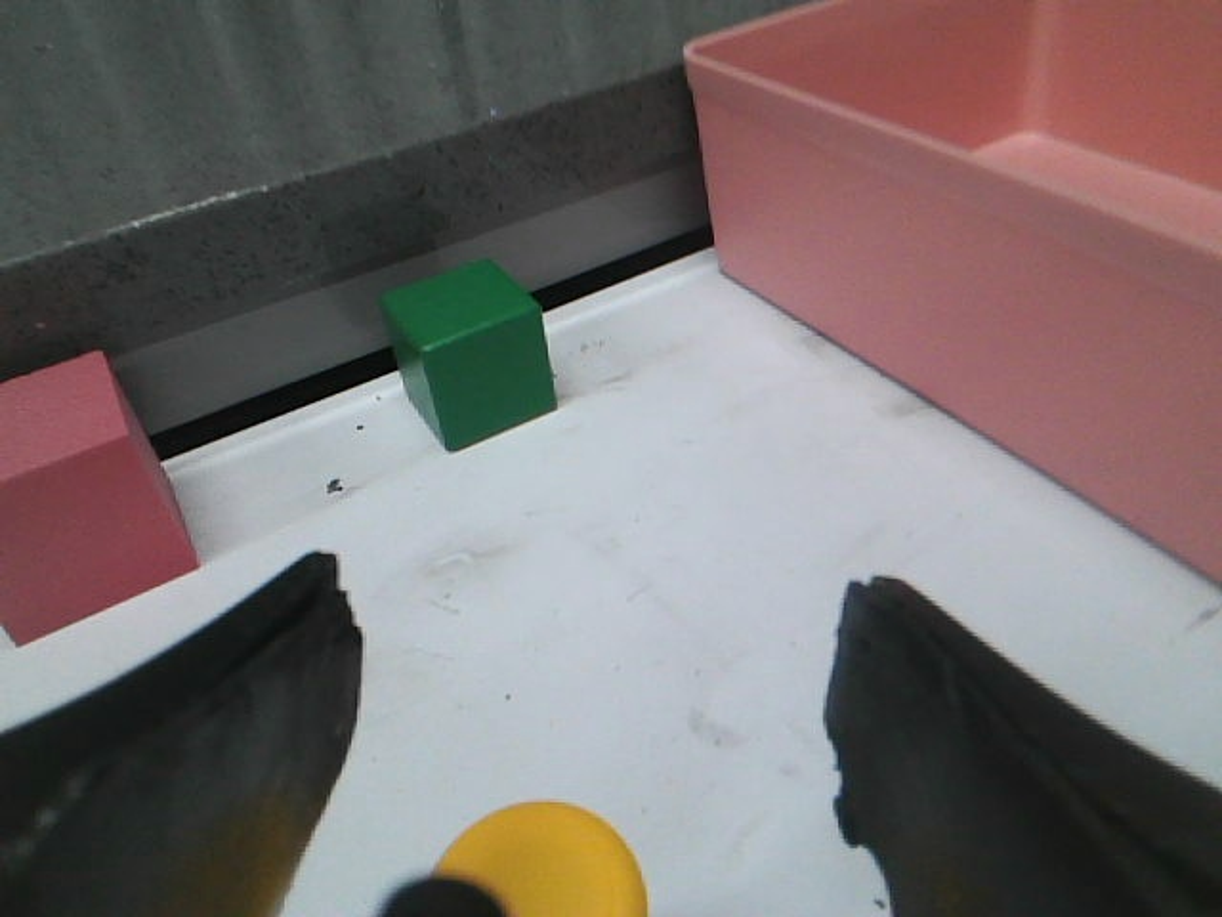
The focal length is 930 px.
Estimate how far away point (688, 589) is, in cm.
29.7
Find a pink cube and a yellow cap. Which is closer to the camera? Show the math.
Pink cube: pixel (96, 535), depth: about 30.1 cm
Yellow cap: pixel (548, 858), depth: about 16.5 cm
Depths: 16.5 < 30.1
Answer: yellow cap
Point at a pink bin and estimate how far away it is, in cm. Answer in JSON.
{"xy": [974, 186], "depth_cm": 28.4}
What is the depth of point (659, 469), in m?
0.344
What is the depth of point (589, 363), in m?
0.402
